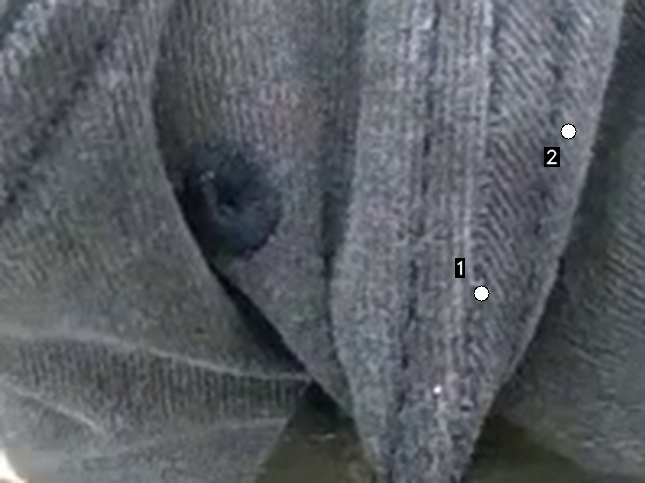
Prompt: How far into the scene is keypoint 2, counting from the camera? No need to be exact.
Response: Relative to the camera, keypoint 2 sits at a depth of 0.09 metres.

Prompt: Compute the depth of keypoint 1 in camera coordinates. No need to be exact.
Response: In camera coordinates, keypoint 1 has a depth of 0.09 metres.

